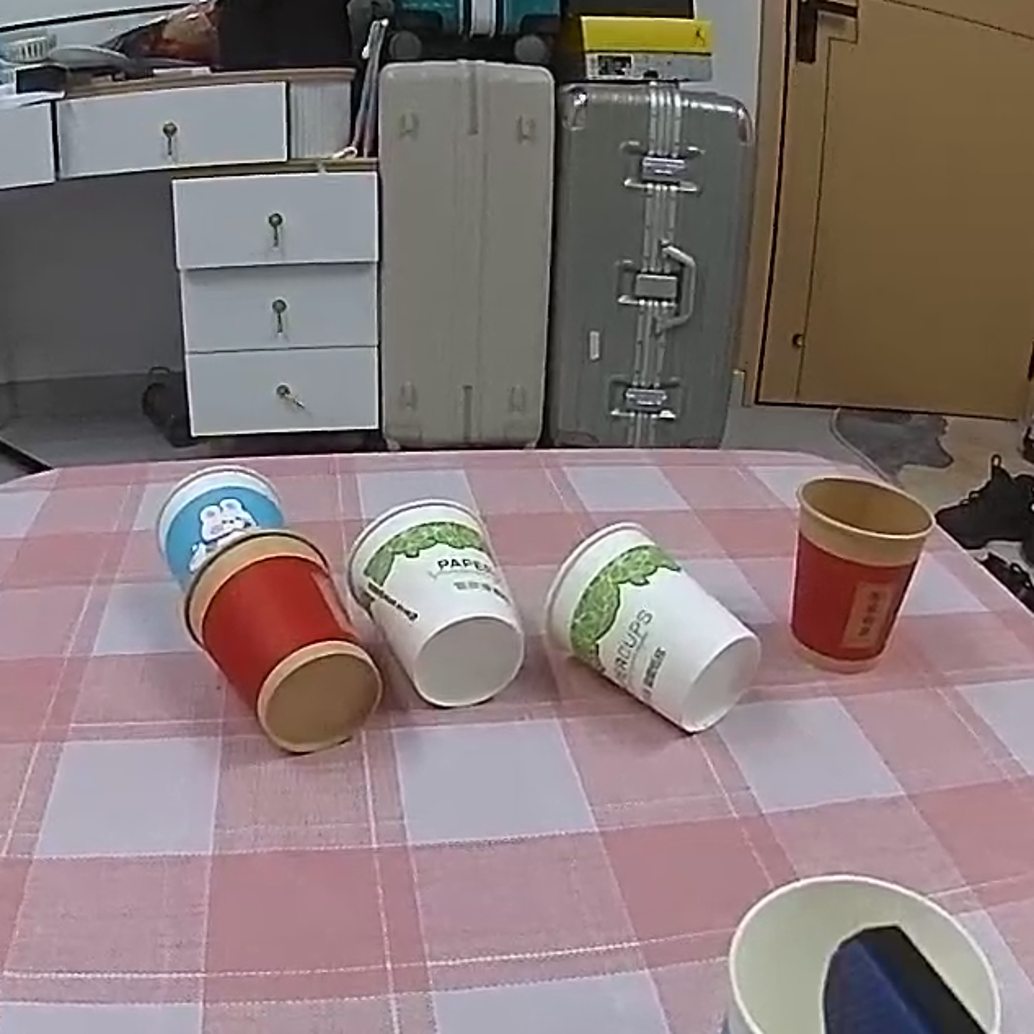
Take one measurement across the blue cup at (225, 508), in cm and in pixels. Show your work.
Real size ≈ 6.5 cm
Opposite edges: (162, 546), (267, 484)
Size in the image = √((267 − 162)² + (546 − 484)²) = 122 px
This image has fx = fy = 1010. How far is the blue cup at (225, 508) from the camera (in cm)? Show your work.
Depth = focal length × real size ÷ size in the image = 1010 × 6.5 ÷ 122 = 53.8 cm
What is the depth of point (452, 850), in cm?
38.6
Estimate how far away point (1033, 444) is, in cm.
222.4
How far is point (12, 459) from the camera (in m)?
1.988
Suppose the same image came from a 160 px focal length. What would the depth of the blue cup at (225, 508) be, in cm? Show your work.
Depth = focal length × real size ÷ size in the image = 160 × 6.5 ÷ 122 = 8.5 cm
